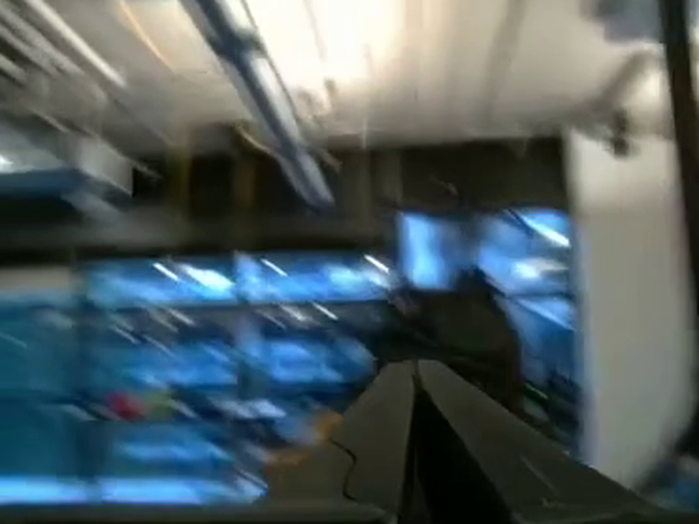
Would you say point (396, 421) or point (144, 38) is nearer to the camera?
point (396, 421)

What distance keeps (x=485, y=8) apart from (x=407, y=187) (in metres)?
1.75

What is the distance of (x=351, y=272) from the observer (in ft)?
15.37

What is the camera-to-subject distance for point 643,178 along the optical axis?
4.37 m

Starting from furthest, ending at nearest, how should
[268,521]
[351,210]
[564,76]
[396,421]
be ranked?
1. [351,210]
2. [564,76]
3. [396,421]
4. [268,521]

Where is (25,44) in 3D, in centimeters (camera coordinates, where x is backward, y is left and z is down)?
(-339.0, 177.1, -118.9)

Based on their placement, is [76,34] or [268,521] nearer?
[268,521]

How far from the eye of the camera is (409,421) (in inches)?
3.13

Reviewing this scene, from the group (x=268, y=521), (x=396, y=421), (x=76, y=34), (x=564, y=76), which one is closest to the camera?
(x=268, y=521)

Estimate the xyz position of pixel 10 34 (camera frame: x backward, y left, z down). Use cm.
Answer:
(-329.7, 180.2, -120.6)

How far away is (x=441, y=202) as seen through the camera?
15.513 feet

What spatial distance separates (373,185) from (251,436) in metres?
2.12

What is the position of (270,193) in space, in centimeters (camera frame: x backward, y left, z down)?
(-491.3, 62.8, -54.5)

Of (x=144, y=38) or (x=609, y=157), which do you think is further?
(x=609, y=157)

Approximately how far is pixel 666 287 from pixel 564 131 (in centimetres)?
138.8

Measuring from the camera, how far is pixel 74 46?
3.48 metres

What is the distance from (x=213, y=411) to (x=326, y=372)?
2.923 ft

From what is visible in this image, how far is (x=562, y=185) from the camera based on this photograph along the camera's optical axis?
4603 millimetres

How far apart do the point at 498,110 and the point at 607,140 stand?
0.88 metres

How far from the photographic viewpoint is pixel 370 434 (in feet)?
0.24

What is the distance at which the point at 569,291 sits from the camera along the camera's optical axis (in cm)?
440.7

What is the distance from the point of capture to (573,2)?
3199mm

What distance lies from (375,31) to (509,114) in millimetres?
1455
